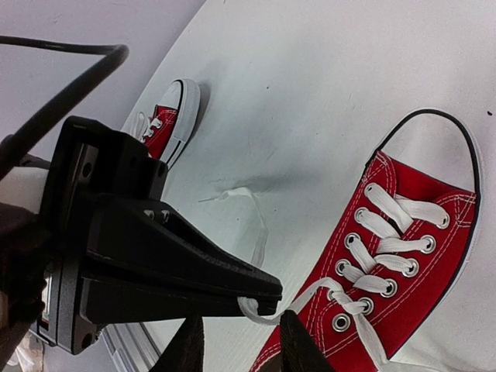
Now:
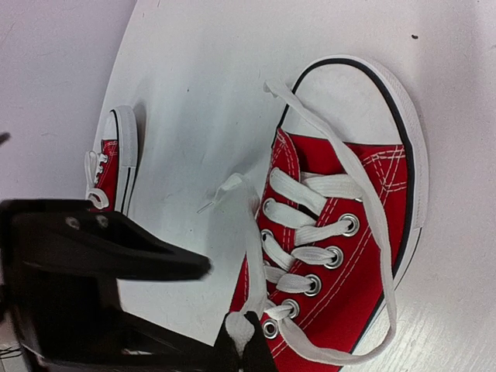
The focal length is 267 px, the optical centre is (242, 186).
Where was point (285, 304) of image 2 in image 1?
[362, 301]
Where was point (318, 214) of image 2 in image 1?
[404, 230]
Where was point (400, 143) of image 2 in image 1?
[474, 192]
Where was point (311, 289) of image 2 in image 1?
[387, 291]
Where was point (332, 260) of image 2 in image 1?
[409, 269]
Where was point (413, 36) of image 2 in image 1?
[488, 113]
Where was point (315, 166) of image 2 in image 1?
[406, 191]
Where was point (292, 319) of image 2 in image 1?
[365, 316]
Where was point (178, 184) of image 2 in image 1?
[234, 172]
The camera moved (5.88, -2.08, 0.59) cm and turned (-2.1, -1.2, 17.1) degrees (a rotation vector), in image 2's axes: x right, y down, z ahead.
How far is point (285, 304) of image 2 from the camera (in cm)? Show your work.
In image 1: (362, 301)
Lens distortion: too large to triangulate
Depth: about 11.5 cm
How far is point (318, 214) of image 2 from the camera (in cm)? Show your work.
In image 1: (404, 230)
Lens distortion: too large to triangulate
Depth: about 12.1 cm
